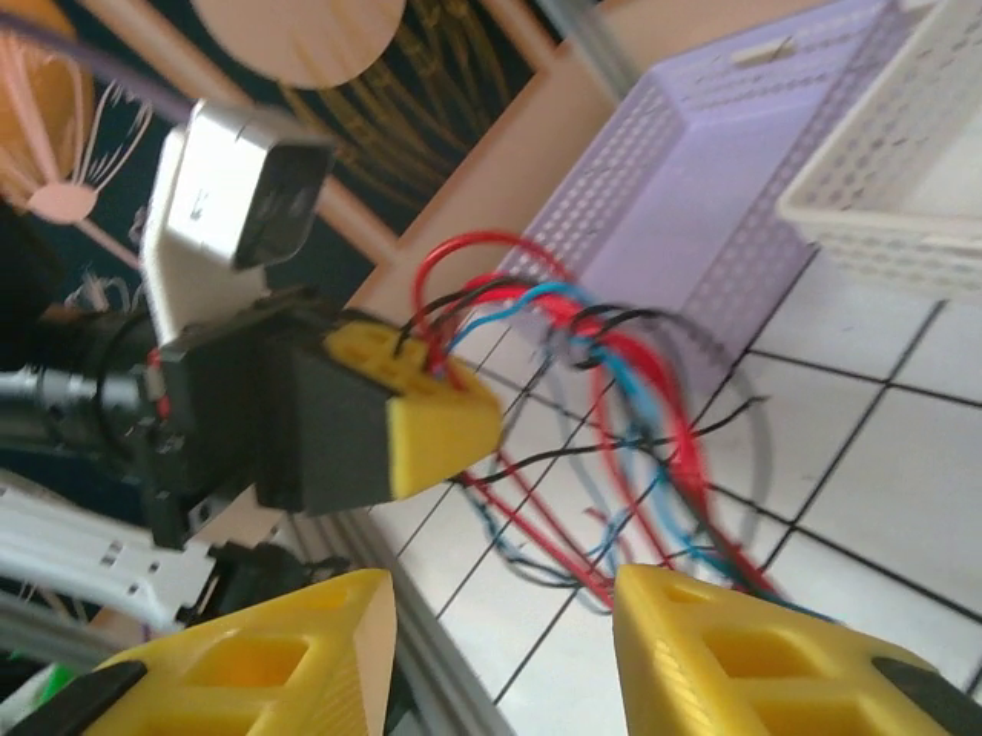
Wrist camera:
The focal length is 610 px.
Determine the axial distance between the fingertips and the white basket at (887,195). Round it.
35 centimetres

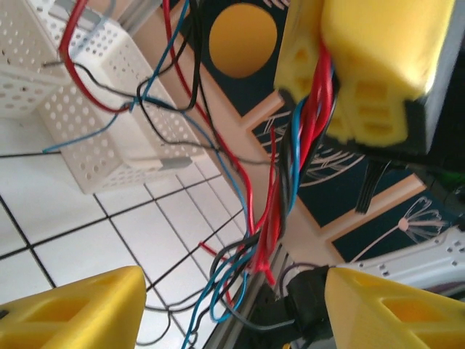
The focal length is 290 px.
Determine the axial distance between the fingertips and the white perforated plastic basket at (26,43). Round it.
30 centimetres

